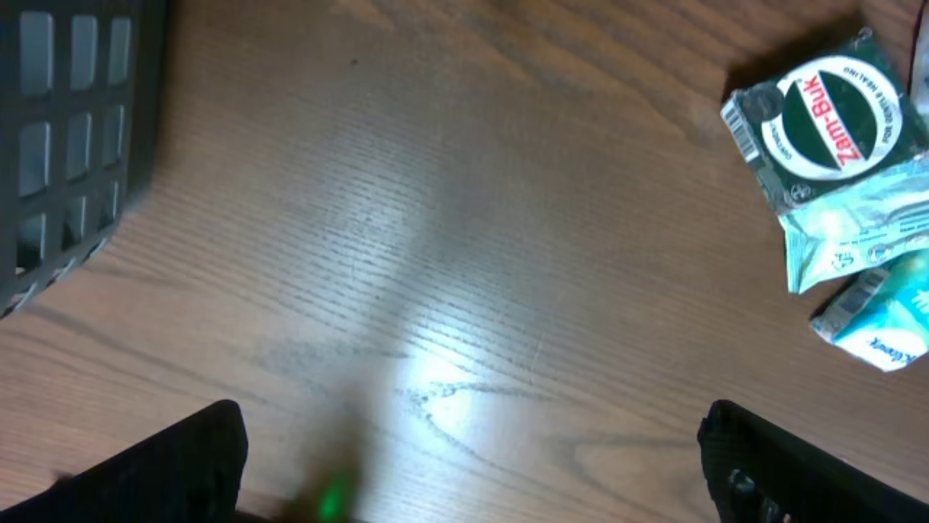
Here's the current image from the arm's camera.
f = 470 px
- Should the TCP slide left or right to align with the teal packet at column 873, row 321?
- Right
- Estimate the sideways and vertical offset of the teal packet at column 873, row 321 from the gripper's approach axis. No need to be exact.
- 23 cm to the right, 7 cm down
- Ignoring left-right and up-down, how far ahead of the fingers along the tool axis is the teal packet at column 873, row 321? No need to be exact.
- Roughly 15 cm
